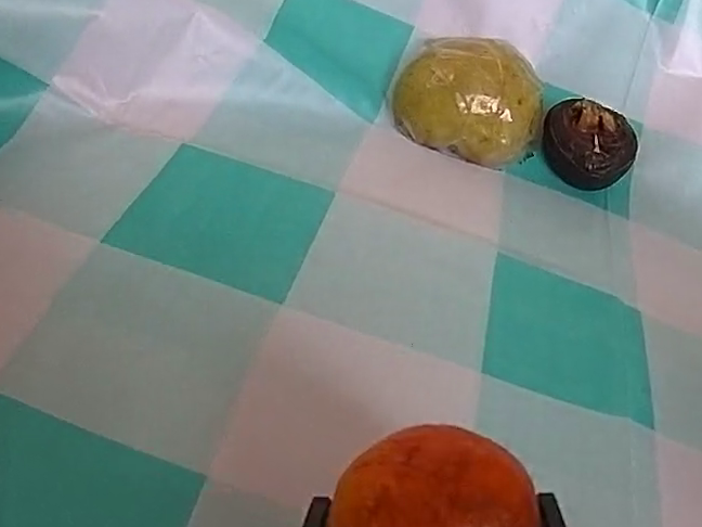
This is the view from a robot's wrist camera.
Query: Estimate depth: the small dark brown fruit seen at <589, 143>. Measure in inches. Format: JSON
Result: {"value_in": 10.3}
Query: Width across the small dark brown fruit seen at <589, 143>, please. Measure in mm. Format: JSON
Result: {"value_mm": 42}
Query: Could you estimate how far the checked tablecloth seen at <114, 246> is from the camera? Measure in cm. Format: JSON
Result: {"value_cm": 17.2}
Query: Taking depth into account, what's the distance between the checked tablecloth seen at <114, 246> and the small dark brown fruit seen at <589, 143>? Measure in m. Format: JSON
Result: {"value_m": 0.186}
